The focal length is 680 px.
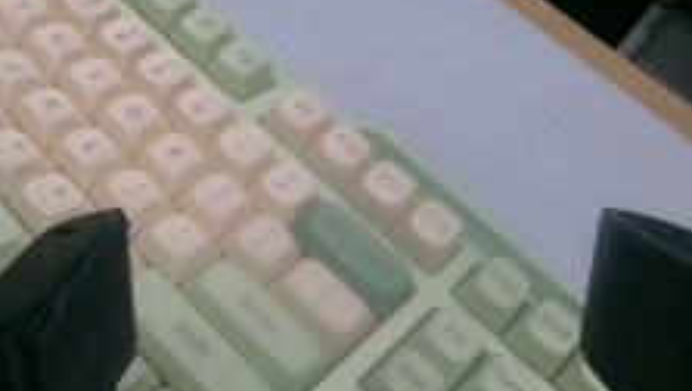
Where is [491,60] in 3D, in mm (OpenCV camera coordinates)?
(79, -73, 379)

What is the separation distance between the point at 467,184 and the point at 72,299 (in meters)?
0.24

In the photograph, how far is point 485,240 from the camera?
0.734 feet

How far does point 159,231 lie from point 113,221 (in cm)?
8.4

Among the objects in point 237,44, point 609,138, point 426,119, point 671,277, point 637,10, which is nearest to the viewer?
point 671,277

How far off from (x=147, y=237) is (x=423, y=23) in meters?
0.25

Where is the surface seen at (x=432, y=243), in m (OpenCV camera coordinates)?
(0.026, 0.015, 0.204)

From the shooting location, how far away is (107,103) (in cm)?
20.4

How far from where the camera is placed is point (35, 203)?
16.7 cm

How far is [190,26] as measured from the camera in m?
0.23

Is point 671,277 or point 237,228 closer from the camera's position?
point 671,277

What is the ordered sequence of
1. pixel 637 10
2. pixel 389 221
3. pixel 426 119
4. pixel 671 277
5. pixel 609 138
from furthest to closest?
pixel 637 10, pixel 609 138, pixel 426 119, pixel 389 221, pixel 671 277

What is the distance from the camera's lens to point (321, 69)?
0.31m

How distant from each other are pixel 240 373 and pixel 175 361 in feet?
0.05

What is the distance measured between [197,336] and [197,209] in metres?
0.04

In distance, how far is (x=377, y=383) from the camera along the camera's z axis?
172 mm

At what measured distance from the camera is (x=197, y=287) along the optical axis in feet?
0.56

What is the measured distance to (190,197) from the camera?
0.19 meters

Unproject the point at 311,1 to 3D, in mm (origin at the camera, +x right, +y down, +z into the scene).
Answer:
(-18, -99, 350)

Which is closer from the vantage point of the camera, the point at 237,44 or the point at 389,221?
the point at 389,221

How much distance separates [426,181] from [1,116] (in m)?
0.14

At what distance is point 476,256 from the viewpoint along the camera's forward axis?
0.22m
